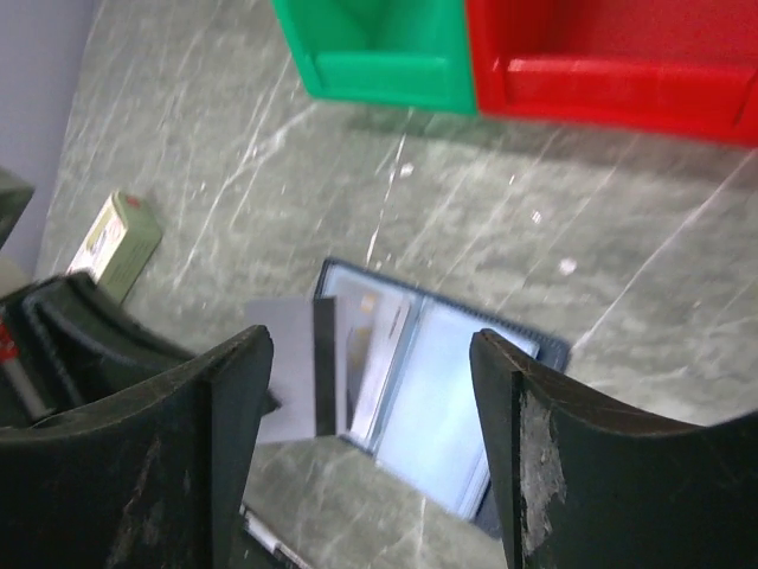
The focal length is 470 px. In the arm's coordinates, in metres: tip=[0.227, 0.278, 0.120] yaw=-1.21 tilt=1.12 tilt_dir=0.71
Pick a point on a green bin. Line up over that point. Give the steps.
Green bin: pixel (338, 36)
Spot straight below the gripper: (505, 337)
Gap right in the image ≈ -0.088 m
Gap up in the image ≈ 0.182 m
Image right, in the arm's axes = (cos(yaw), sin(yaw)) = (cos(-1.21), sin(-1.21)) = (0.353, -0.936)
Image up, in the arm's axes = (-sin(yaw), cos(yaw)) = (0.936, 0.353)
Move = gap right × image right + gap up × image up = -0.088 × (0.353, -0.936) + 0.182 × (0.936, 0.353) = (0.139, 0.147) m
New position = tip + move = (0.227, 0.278) + (0.139, 0.147) = (0.366, 0.425) m
Length of the move = √(0.139² + 0.147²) = 0.202 m
Lined up already (within 0.02 m)? 0.202 ≥ 0.02, so no
